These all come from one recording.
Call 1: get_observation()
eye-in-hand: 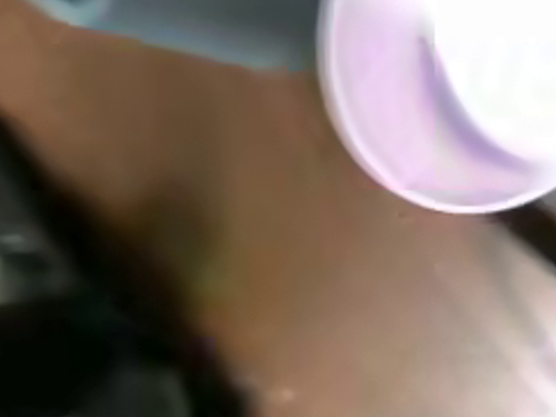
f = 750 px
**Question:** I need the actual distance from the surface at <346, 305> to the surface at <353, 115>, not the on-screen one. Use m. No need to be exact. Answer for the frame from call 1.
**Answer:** 0.10 metres

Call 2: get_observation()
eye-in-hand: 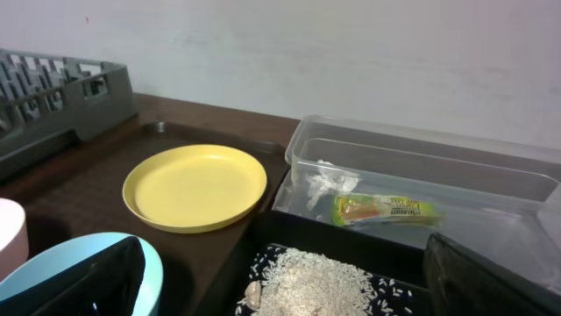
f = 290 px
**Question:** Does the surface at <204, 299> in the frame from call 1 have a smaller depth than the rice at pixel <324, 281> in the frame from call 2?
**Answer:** No

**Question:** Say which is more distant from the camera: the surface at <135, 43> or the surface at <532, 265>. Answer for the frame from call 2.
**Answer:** The surface at <135, 43>

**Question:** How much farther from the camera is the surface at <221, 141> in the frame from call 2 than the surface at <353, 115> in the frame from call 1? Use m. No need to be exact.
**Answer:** 0.24 metres

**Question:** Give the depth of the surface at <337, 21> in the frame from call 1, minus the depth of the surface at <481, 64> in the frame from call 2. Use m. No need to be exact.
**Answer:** -0.22 metres

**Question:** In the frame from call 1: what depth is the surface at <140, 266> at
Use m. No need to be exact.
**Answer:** 0.43 metres

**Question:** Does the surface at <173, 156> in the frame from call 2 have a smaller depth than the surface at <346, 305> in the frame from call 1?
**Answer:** No

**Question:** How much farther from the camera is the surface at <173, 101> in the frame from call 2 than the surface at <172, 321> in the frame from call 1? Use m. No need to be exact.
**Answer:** 0.27 metres

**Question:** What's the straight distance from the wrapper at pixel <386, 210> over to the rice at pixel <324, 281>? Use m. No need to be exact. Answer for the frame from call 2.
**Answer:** 0.12 metres

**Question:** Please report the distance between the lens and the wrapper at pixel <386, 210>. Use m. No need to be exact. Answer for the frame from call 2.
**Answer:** 0.34 metres

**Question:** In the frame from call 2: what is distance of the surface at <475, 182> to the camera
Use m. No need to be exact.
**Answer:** 0.37 metres

